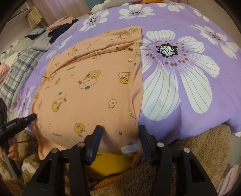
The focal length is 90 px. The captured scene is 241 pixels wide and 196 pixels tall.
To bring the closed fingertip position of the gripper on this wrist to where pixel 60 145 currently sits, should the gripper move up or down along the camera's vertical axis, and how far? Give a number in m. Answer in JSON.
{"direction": "down", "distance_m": 0.056}

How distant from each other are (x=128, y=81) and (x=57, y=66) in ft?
0.911

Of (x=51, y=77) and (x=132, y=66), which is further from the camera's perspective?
(x=51, y=77)

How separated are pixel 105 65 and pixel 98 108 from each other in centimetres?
8.7

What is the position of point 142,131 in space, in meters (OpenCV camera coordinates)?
(0.024, 0.030, 0.095)

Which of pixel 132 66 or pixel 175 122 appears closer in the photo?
pixel 175 122

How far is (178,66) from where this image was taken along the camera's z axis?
12.1 centimetres

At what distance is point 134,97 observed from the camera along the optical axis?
11.6 cm

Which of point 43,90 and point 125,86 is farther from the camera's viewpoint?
point 43,90

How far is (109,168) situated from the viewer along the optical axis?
0.229 meters

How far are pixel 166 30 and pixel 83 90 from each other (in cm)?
28.8

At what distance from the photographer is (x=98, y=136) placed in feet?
0.322

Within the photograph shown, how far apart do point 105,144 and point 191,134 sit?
121mm

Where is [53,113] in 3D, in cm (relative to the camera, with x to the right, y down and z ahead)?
(-14.0, 2.1, 15.7)

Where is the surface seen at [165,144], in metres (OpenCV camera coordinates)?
(0.041, 0.038, 0.073)

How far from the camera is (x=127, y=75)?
5.32 inches

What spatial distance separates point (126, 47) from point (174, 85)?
0.132 metres

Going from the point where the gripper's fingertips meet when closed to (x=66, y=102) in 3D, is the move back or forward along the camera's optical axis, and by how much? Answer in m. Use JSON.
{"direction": "forward", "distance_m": 0.024}

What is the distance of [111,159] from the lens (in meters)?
0.239

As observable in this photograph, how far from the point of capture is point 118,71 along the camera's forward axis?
0.145 m

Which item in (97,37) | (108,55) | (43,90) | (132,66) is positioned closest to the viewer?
(132,66)

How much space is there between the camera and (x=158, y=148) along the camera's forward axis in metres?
0.069

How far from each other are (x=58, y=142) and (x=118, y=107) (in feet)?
0.525

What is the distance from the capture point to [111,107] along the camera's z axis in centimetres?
12.3

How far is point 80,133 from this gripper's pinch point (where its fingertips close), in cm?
6.5

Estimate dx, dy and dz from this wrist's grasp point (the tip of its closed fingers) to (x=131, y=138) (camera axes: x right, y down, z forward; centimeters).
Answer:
(1.2, 0.6, -1.9)

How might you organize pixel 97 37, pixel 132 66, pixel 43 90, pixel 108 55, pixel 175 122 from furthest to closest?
pixel 97 37
pixel 43 90
pixel 108 55
pixel 132 66
pixel 175 122
